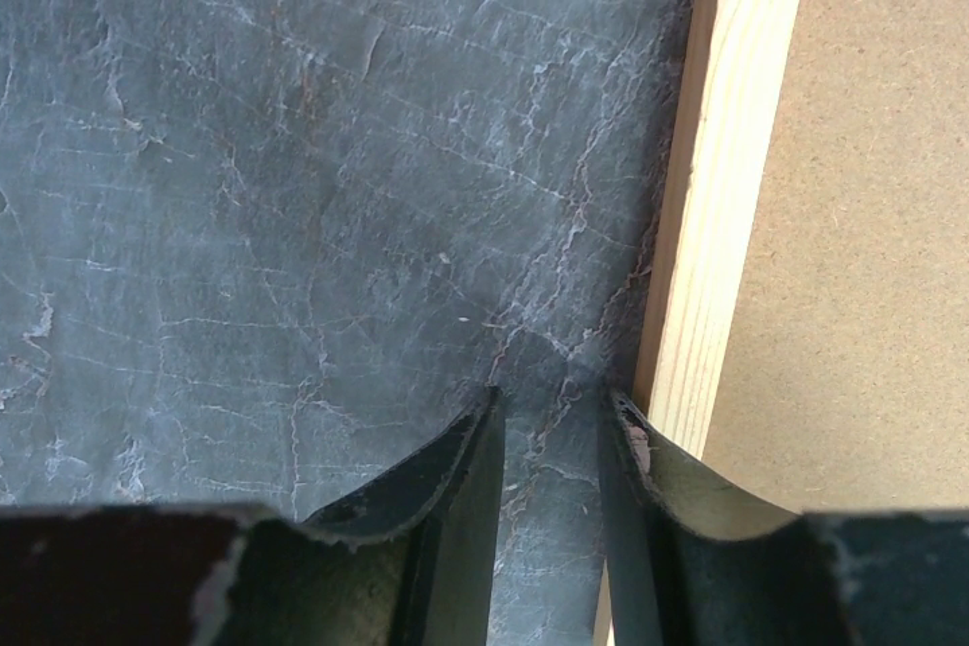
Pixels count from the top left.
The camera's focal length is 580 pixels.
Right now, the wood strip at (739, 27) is 0.092 meters from the gripper tips.
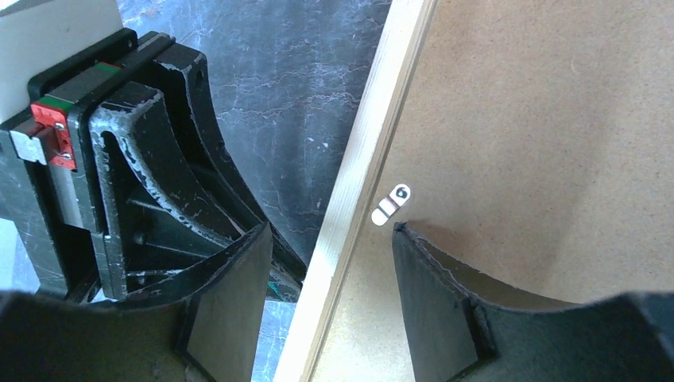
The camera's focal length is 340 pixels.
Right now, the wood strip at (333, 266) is 0.021 meters from the gripper tips.
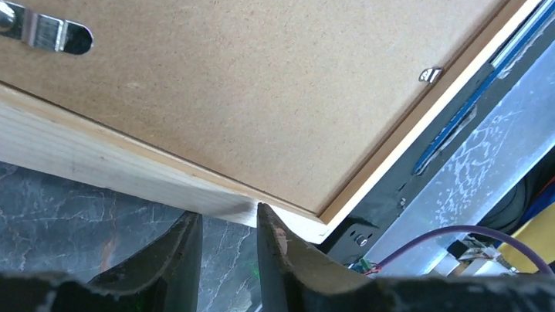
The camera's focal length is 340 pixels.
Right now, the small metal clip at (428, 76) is 0.146 meters from the gripper tips.
